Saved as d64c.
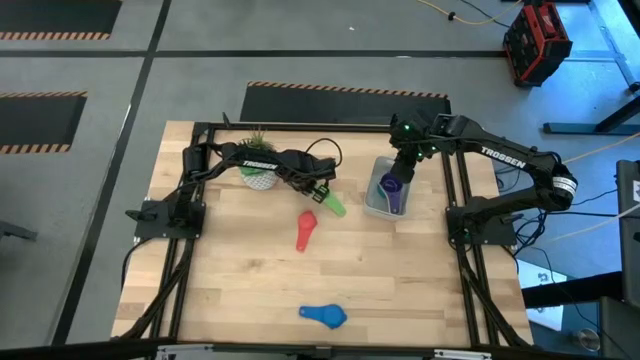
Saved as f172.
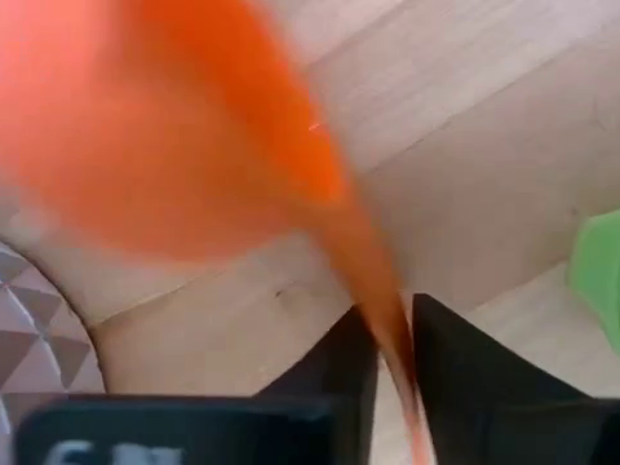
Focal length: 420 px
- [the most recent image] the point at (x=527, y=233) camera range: 107mm.
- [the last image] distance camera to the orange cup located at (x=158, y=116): 121mm.
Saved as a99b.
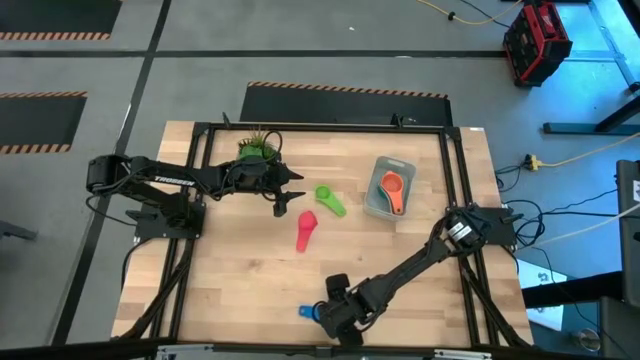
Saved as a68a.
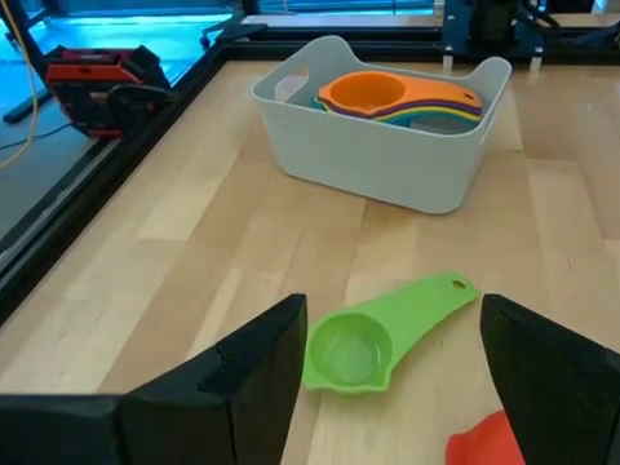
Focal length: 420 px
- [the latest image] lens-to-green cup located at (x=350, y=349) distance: 255mm.
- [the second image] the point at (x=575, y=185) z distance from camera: 103mm.
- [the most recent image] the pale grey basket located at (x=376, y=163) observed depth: 325mm.
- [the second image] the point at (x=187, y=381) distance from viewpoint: 134mm.
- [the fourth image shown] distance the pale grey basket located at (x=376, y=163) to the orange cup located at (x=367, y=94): 90mm.
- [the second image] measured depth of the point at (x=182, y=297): 130mm.
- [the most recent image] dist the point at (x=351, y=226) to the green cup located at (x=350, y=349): 117mm.
